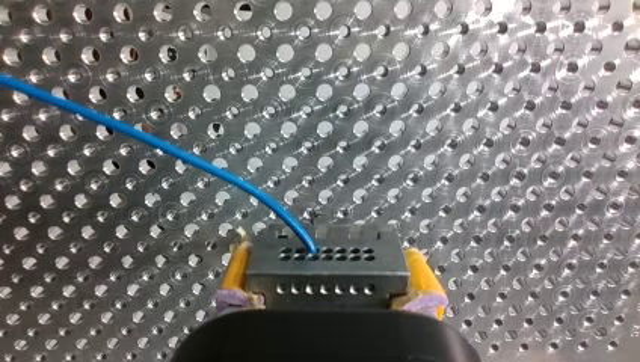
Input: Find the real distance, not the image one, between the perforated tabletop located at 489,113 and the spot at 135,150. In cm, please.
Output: 20
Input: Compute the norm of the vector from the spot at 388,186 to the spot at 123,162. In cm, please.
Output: 15
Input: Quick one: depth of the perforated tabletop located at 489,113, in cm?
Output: 25
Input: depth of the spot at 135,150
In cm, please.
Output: 25
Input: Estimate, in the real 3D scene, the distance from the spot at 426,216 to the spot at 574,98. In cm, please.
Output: 10
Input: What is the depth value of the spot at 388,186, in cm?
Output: 26
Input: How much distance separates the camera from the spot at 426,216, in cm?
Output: 27
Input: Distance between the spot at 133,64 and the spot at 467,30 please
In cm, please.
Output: 17
